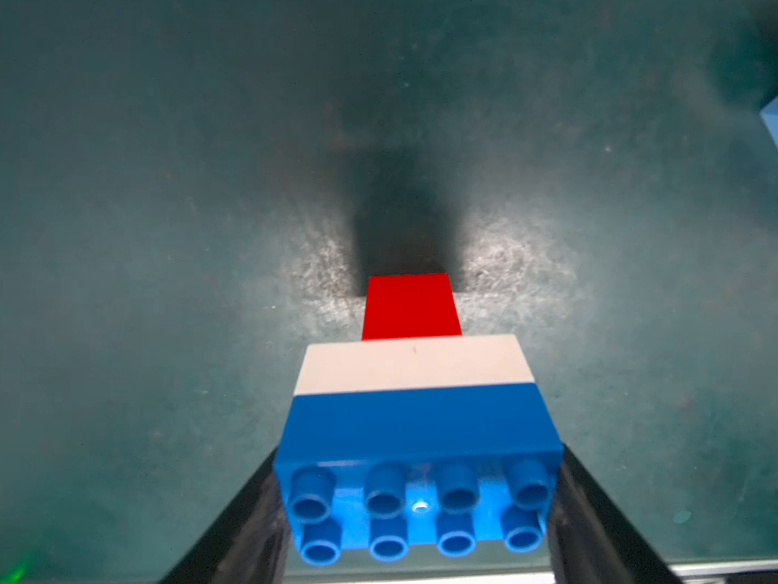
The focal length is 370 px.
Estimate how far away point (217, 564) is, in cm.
6.1
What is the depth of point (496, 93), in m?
0.114
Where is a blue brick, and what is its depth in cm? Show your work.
Position in the image: (374, 446)
Endpoints: (279, 482), (559, 464)
Size in the image = √((559 − 279)² + (482 − 464)²) = 281 px
Actual size ≈ 5.9 cm
Depth = focal length × actual size ÷ size in the image = 370 × 5.9 ÷ 281 = 7.8 cm
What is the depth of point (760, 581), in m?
0.247
